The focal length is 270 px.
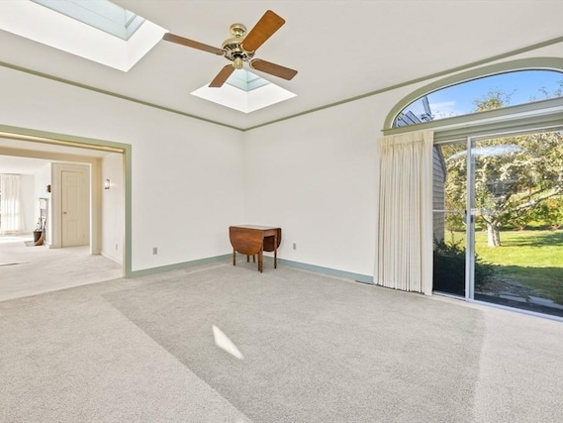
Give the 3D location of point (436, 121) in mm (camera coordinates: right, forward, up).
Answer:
(1889, 3371, 1099)

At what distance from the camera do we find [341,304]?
3.10m

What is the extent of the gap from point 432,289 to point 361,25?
10.3 feet

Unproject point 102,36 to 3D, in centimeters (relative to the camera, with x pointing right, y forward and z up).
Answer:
(-197, 292, 192)

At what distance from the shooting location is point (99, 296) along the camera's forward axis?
3202mm

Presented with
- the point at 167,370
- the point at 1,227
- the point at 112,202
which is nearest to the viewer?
the point at 167,370

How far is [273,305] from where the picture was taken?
120 inches

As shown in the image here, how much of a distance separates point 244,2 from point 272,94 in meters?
2.19

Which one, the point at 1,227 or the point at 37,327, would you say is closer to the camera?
the point at 37,327

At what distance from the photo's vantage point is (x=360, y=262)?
401 cm

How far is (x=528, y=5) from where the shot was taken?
2.22 metres

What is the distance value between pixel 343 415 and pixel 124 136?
13.8 feet

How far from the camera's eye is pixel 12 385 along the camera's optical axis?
1.64 meters

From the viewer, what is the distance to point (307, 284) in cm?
383

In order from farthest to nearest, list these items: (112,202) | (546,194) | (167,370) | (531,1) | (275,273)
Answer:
(112,202) > (275,273) > (546,194) > (531,1) > (167,370)

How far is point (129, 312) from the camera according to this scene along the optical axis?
109 inches

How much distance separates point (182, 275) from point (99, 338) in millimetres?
1901

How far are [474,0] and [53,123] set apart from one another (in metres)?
4.50

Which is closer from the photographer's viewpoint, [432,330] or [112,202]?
[432,330]

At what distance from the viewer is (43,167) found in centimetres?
781

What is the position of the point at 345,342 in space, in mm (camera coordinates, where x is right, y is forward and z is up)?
(530, 2269, -1083)

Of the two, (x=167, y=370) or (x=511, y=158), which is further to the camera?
(x=511, y=158)

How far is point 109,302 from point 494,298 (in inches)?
173
